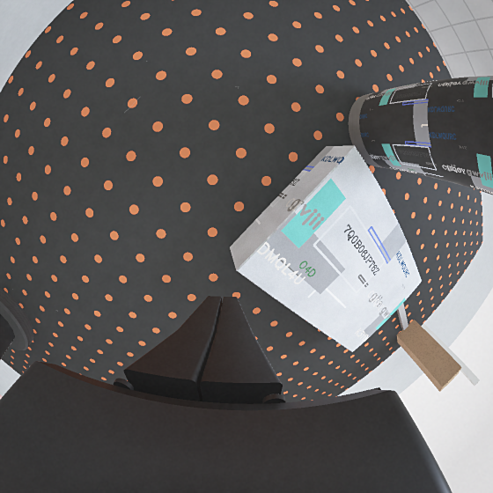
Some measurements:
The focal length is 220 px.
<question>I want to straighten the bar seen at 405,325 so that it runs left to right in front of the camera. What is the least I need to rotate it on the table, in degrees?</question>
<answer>51</answer>
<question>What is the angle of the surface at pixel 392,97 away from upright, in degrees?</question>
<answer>1</answer>
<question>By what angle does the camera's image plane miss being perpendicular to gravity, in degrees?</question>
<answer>25</answer>
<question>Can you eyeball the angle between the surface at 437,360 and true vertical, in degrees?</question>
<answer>0</answer>
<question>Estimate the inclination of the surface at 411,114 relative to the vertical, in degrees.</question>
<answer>0</answer>
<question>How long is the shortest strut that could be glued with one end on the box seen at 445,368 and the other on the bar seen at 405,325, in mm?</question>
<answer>8</answer>
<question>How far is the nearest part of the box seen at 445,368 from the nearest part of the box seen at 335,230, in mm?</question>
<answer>143</answer>
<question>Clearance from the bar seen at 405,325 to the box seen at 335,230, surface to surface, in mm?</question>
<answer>59</answer>
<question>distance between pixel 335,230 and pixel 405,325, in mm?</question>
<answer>270</answer>
